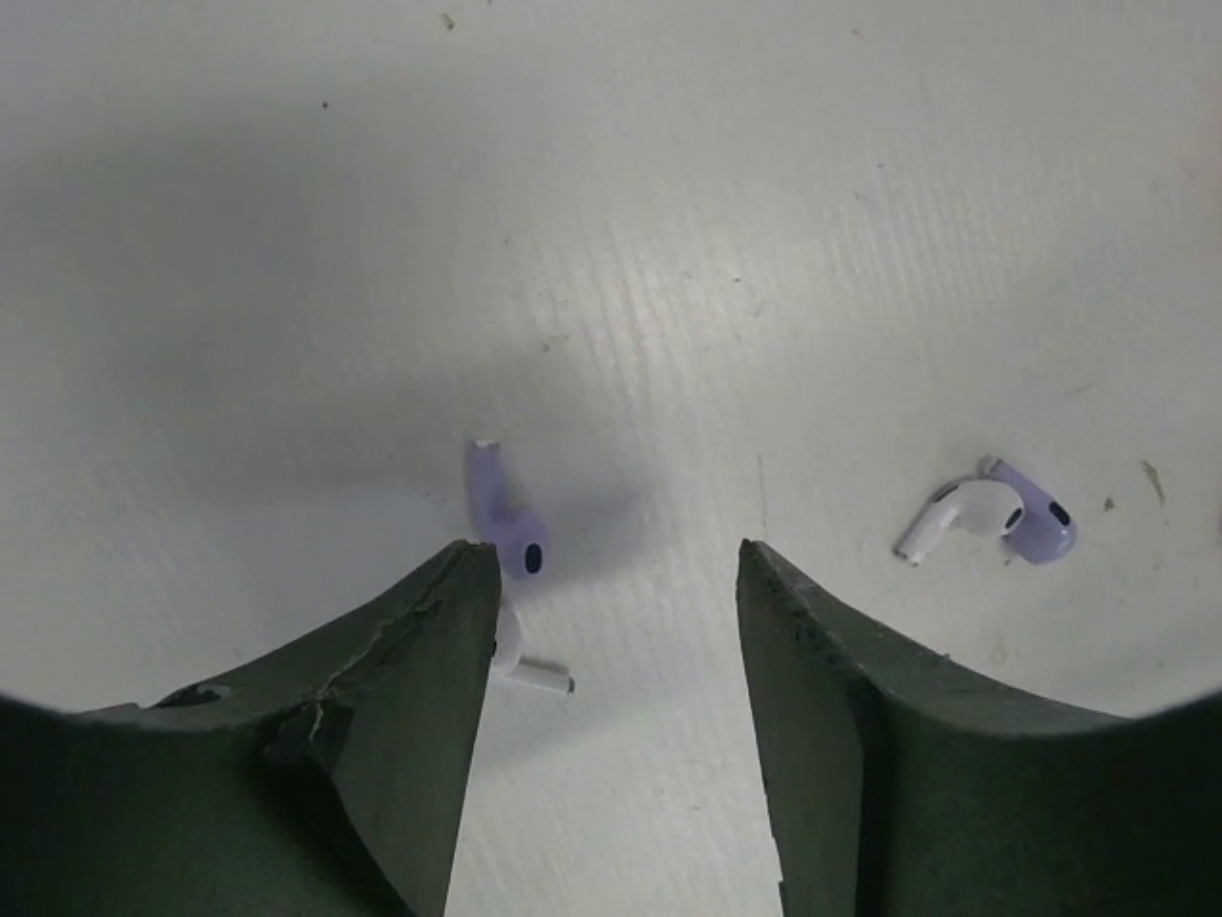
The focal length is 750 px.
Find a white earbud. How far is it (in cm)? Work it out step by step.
Pixel: (986, 507)
Edge pixels: (905, 534), (1019, 495)
Apparent size = sqrt((1019 - 905)**2 + (534 - 495)**2) = 120 px
Real size ~ 2.9 cm
Depth = focal length * real size / apparent size = 750 * 2.9 / 120 = 18.1 cm
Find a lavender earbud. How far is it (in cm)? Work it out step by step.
Pixel: (506, 524)
Edge pixels: (468, 453), (536, 574)
Apparent size = sqrt((536 - 468)**2 + (574 - 453)**2) = 139 px
Real size ~ 3.3 cm
Depth = focal length * real size / apparent size = 750 * 3.3 / 139 = 17.8 cm
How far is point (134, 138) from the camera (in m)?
0.14
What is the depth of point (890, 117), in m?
0.17
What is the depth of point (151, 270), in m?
0.15
